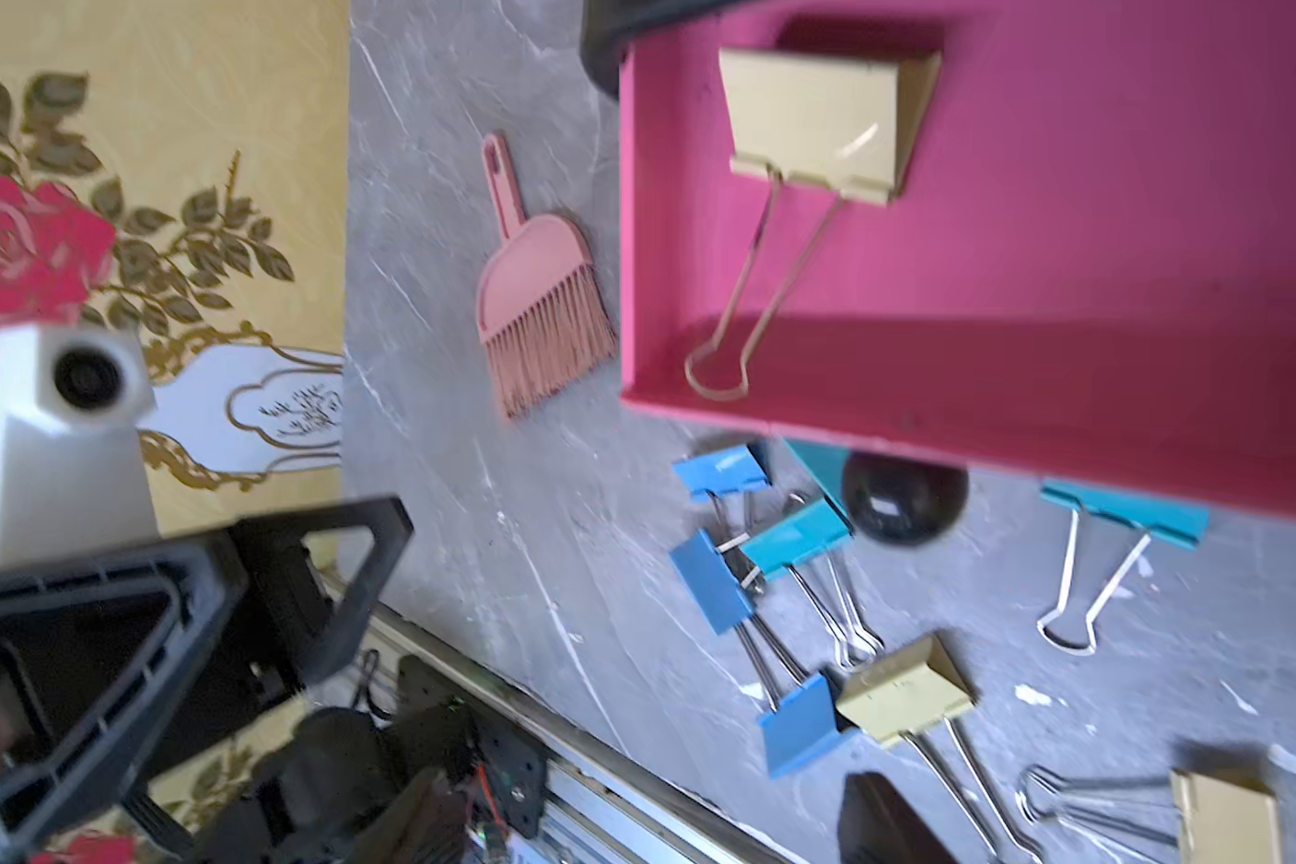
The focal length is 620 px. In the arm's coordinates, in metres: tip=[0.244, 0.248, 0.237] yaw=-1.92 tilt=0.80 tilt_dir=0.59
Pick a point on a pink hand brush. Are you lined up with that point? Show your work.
Pink hand brush: at (544, 297)
Going straight down, the gripper lands at: (984, 563)
Offset right in the image ≈ -0.272 m
Offset up in the image ≈ 0.140 m
Image right, in the arm's axes = (cos(yaw), sin(yaw)) = (cos(-1.92), sin(-1.92)) = (-0.342, -0.940)
Image up, in the arm's axes = (-sin(yaw), cos(yaw)) = (0.940, -0.342)
Move = offset right * image right + offset up * image up = -0.272 * (-0.342, -0.940) + 0.140 * (0.940, -0.342) = (0.225, 0.208) m
Goal = tip + move = (0.244, 0.248) + (0.225, 0.208) = (0.469, 0.456) m
Length of the move = sqrt(0.225^2 + 0.208^2) = 0.306 m
Lined up (within 0.02 m)? 0.306 >= 0.02, so no
